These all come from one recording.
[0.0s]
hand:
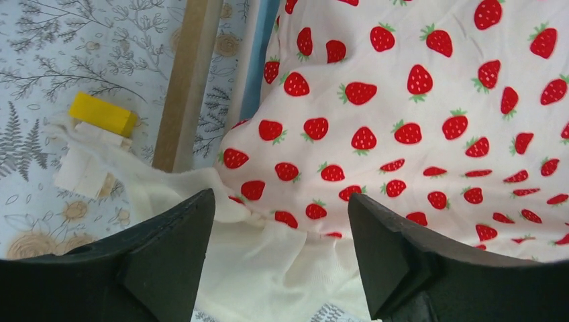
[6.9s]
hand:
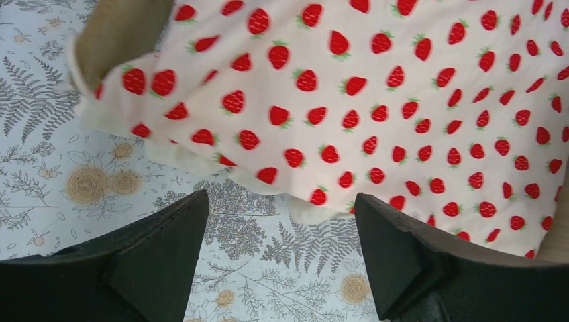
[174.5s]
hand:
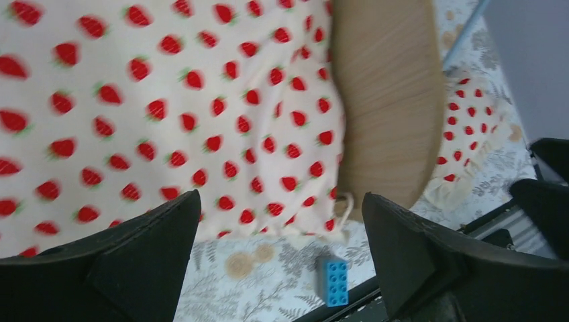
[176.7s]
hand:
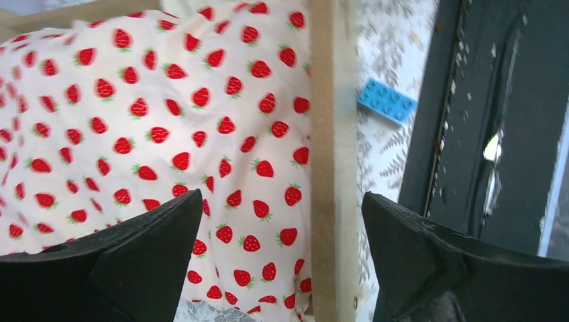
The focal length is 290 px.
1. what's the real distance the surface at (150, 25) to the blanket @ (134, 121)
3.4in
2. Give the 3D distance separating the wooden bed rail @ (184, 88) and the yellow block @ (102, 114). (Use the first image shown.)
6.0in
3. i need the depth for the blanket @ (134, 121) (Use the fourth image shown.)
10.4in
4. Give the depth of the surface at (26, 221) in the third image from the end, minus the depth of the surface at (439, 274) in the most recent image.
9.6in
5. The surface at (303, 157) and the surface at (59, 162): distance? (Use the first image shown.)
10.2in
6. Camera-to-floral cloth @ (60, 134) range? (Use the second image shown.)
13.2in
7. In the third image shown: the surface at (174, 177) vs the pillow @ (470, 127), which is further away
The pillow @ (470, 127)
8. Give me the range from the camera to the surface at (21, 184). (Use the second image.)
12.7in
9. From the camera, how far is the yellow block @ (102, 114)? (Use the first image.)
10.7in
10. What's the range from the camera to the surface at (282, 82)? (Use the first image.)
6.8in
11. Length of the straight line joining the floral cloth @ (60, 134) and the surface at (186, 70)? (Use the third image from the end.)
9.0in
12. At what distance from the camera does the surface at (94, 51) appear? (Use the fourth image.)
10.1in
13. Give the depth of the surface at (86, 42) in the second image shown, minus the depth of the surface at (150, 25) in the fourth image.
-1.6in
